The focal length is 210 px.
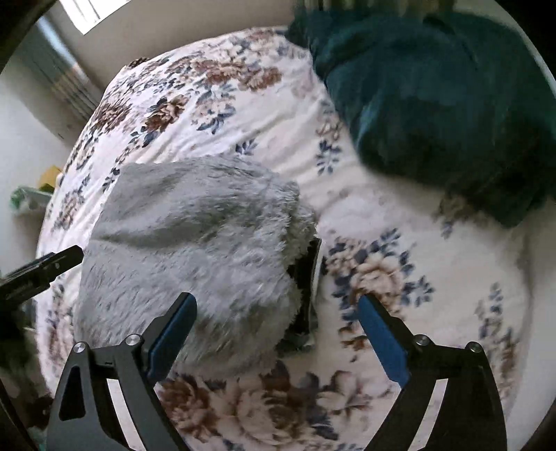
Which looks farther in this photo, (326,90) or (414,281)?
(326,90)

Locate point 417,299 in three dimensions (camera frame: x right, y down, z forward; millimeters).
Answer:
(200, 89, 247)

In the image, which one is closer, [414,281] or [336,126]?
[414,281]

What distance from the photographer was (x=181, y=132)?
0.377 m

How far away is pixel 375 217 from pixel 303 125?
0.205 meters

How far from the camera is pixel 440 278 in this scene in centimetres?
25.1

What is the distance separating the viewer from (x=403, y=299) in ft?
0.819

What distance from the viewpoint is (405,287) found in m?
0.255

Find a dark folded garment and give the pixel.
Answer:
(306, 278)

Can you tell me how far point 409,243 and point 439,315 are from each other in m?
0.123

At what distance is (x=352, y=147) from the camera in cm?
32.7

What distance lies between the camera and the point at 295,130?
346 millimetres

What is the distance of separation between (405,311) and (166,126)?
0.564 metres

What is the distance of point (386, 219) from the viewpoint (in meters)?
0.287

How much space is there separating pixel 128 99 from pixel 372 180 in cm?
74.3

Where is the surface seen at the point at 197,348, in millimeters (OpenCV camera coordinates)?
(-62, 89, 147)

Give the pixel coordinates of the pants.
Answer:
(195,264)

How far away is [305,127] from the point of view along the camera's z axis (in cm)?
34.6

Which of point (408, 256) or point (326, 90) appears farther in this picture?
point (326, 90)
